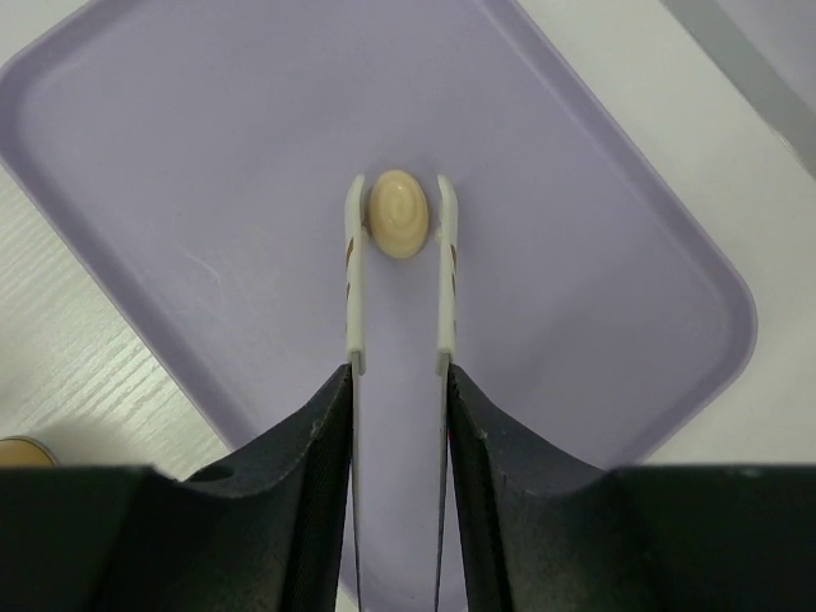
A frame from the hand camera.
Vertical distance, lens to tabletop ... 227 mm
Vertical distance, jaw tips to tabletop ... 78 mm
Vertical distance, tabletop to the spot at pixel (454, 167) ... 0 mm
